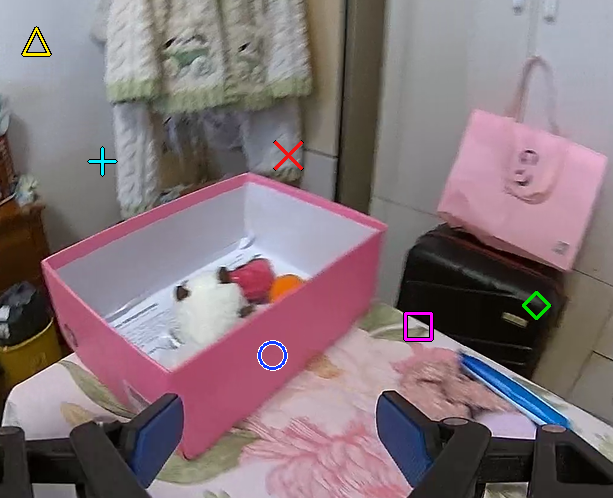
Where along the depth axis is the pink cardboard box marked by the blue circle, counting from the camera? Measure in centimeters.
36.0 centimeters
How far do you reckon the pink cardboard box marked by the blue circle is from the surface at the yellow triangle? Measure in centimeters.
144.2 centimeters
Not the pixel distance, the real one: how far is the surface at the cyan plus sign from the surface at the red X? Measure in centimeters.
74.5 centimeters
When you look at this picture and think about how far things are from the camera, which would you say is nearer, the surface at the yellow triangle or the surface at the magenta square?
the surface at the magenta square
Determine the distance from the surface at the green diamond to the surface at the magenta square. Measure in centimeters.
45.0 centimeters
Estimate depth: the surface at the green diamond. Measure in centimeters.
80.1 centimeters
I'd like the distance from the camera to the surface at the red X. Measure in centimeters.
137.9 centimeters
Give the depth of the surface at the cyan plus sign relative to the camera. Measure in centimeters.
157.3 centimeters
